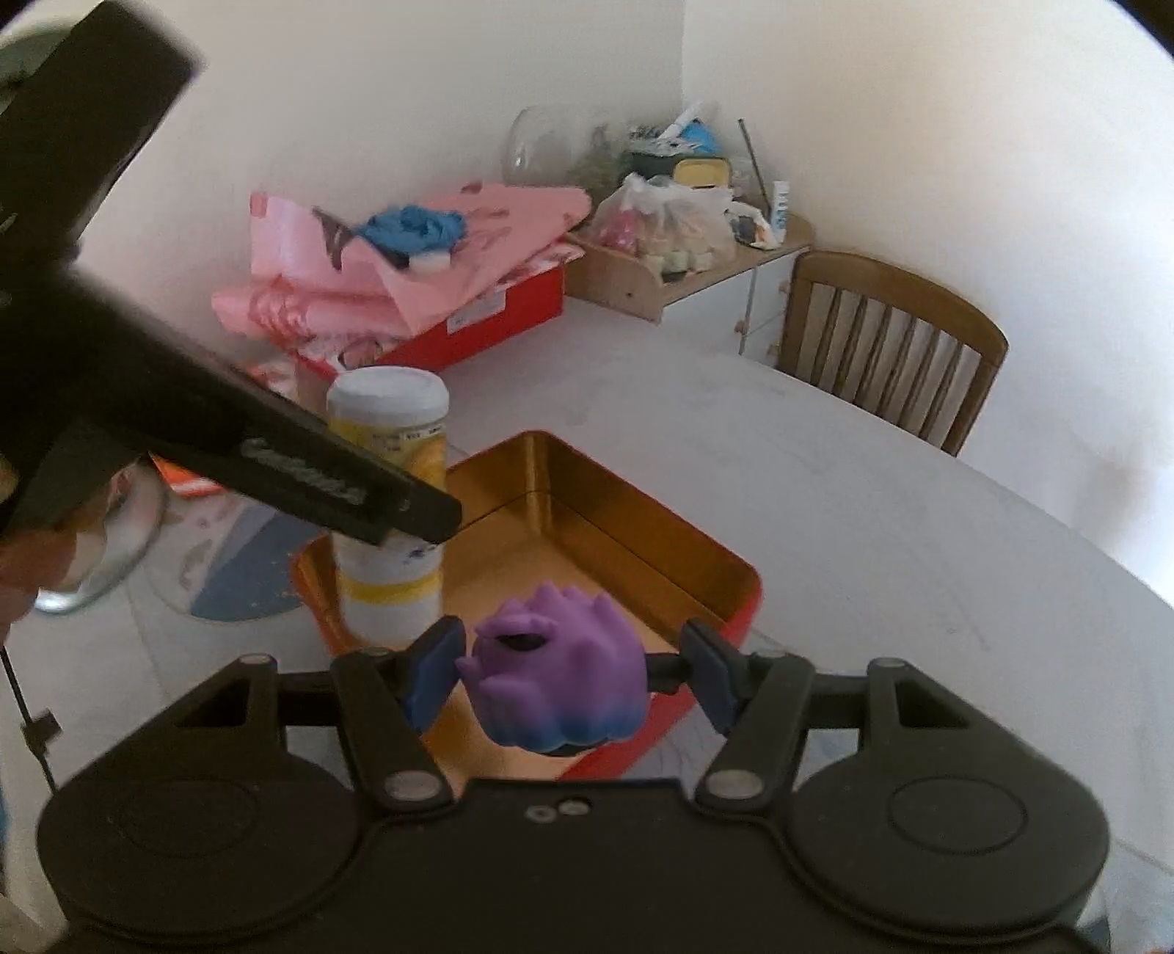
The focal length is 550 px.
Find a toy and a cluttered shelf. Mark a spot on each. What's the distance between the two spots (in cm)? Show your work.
Toy: pixel (562, 672), depth: about 11.8 cm
Cluttered shelf: pixel (683, 272), depth: about 68.6 cm
Difference across the image: about 37.9 cm
Depth difference = 68.6 - 11.8 = 56.8 cm
Distance = sqrt(difference across the image^2 + depth difference^2) = sqrt(37.9^2 + 56.8^2) = 68.3 cm
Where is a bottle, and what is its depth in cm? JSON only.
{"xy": [389, 592], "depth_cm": 19.8}
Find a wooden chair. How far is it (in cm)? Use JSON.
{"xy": [888, 338], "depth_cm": 91.6}
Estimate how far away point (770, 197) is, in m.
0.861
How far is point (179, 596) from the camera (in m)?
0.312
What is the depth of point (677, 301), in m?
0.651
